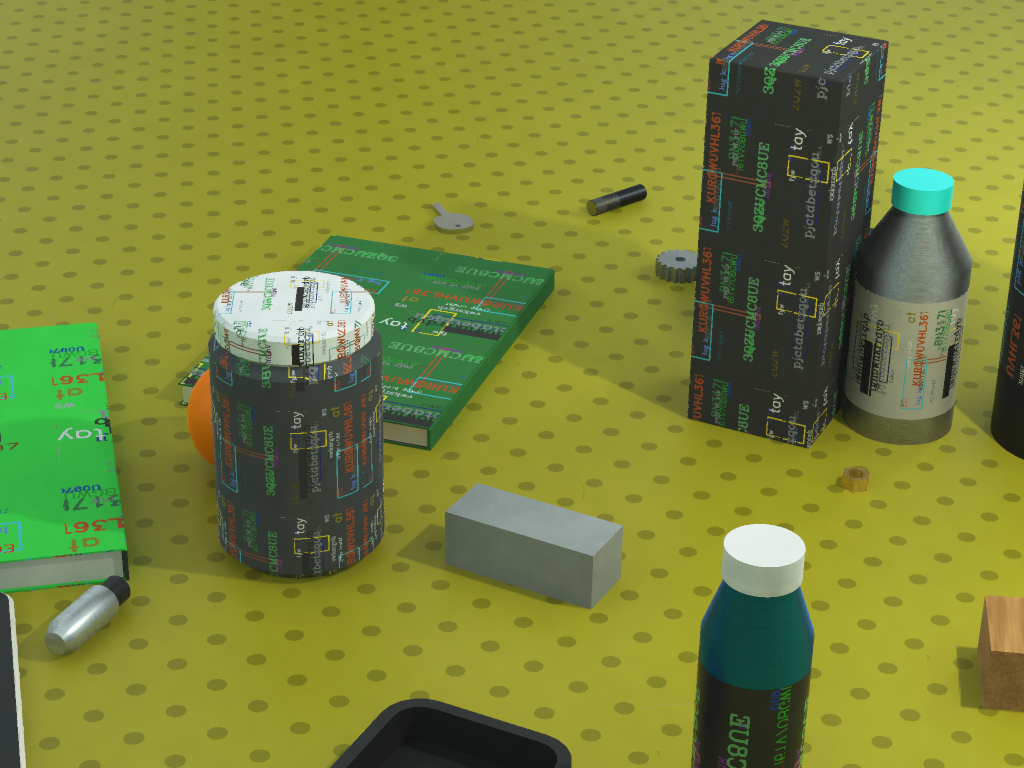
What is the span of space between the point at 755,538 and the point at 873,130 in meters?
0.351

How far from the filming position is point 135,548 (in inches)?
40.00

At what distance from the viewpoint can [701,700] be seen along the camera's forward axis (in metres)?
0.819

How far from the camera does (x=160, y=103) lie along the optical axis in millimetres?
1543

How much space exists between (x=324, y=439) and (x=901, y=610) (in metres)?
0.272

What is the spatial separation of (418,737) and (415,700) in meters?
0.016

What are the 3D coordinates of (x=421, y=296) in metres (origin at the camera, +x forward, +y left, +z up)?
(1.235, 0.052, 0.050)

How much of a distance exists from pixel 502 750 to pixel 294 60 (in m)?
0.871

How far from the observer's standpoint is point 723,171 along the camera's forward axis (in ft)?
3.502

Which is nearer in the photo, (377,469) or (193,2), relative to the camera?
(377,469)

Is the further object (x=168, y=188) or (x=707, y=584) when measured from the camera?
(x=168, y=188)

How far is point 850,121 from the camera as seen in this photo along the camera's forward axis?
1.045 metres

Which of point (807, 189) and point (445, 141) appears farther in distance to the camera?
point (445, 141)

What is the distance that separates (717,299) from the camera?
109.9 cm

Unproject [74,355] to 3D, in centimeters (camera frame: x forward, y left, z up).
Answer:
(115.3, 23.4, 1.5)

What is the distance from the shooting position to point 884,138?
1505 millimetres

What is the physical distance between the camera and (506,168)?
144.4 centimetres
